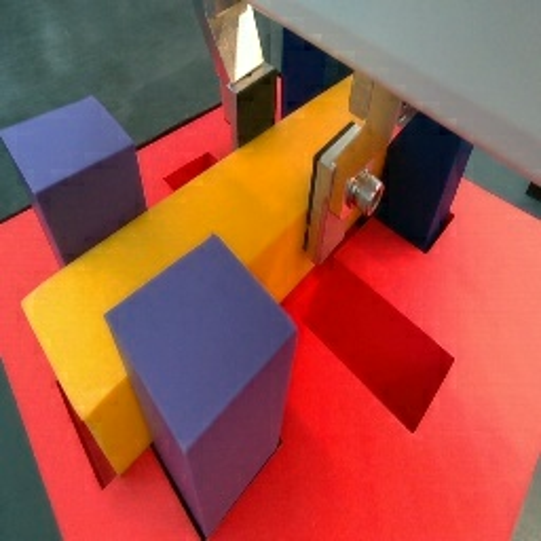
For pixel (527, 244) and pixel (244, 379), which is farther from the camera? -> pixel (527, 244)
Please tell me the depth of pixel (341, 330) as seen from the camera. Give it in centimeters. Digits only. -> 17.7
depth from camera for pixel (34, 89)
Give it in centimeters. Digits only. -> 27.4
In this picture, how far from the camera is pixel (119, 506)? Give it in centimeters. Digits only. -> 10.3
